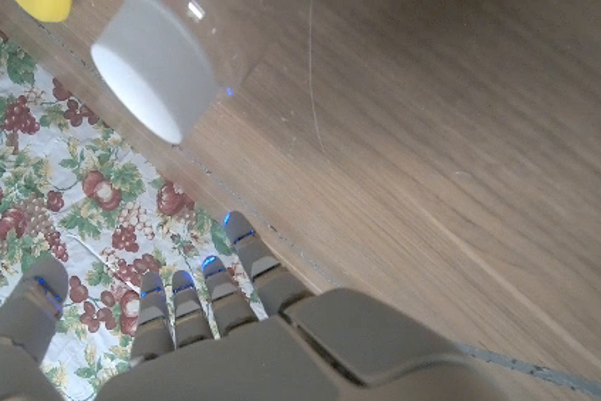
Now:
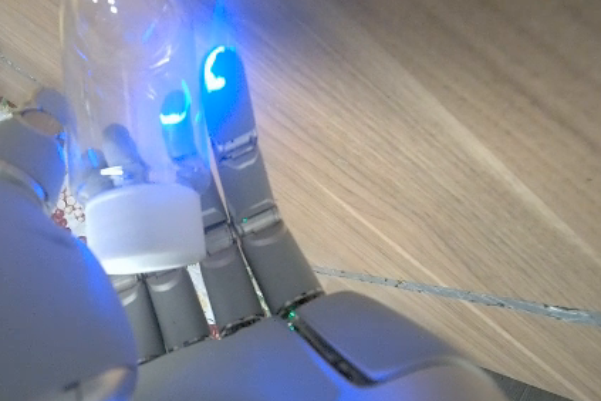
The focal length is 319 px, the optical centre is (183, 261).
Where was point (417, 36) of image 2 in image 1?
out of view
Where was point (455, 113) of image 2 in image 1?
out of view
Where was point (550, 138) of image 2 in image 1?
out of view
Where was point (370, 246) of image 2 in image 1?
[493, 308]
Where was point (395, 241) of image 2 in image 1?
[540, 303]
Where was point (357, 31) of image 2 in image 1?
out of view
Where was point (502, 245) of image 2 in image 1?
out of view
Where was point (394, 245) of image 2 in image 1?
[536, 310]
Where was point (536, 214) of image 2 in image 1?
out of view
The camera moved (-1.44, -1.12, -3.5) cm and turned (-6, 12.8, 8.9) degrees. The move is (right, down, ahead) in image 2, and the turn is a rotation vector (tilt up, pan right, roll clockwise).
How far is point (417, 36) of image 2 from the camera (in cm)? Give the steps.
Match in image 1: out of view, so can't triangulate
Depth ≈ 10.9 cm
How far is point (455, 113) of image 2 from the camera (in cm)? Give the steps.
Match in image 1: out of view, so can't triangulate
Depth ≈ 12.5 cm
